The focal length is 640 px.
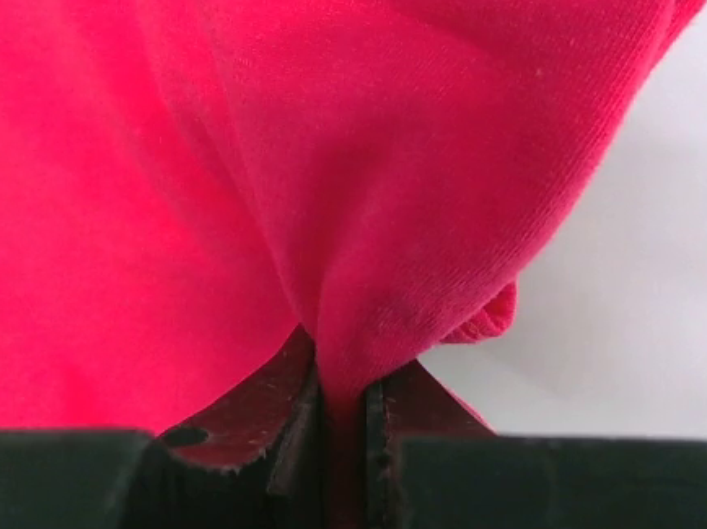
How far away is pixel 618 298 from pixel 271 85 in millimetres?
222

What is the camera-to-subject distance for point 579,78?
0.097 metres

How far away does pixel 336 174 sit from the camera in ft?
0.403

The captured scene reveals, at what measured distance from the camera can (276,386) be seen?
94 millimetres

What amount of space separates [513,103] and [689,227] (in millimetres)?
197

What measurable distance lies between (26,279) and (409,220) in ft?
0.456

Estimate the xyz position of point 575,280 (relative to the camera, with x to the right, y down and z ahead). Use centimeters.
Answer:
(10.9, 0.8, 31.0)

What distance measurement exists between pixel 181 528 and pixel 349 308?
0.228 ft

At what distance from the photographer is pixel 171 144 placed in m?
0.177

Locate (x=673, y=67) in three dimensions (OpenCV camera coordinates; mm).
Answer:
(137, -84, 265)

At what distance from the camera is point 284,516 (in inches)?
2.51

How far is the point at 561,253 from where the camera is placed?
31.7cm

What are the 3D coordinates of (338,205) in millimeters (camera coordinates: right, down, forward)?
(-3, -11, 124)

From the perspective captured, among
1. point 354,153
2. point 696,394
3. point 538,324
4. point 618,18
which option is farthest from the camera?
point 538,324

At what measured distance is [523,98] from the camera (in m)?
0.103

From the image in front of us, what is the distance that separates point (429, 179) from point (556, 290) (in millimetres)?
228

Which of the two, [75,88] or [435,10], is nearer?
[435,10]

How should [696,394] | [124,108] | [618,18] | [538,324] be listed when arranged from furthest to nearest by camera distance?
[538,324] > [696,394] > [124,108] > [618,18]

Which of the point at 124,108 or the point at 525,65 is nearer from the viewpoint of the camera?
the point at 525,65

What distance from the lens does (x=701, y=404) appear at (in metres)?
0.263

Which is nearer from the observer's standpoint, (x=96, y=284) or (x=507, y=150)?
(x=507, y=150)

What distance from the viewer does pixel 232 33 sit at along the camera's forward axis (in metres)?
0.131
